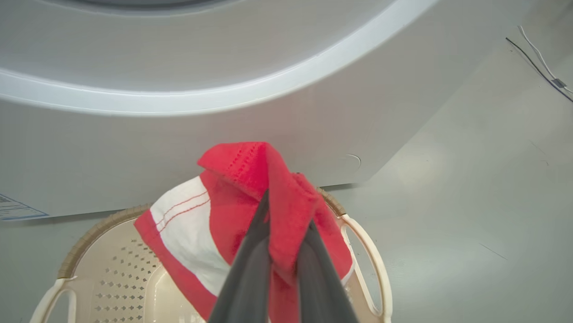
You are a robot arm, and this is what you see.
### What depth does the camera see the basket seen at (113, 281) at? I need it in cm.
around 23 centimeters

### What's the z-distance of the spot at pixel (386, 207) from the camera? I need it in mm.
around 413 millimeters

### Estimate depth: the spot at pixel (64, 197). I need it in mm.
around 264 millimeters

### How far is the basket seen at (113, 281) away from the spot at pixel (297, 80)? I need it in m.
around 0.28 meters

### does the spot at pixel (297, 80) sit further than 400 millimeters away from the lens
no

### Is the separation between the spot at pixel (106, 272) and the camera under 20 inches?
yes

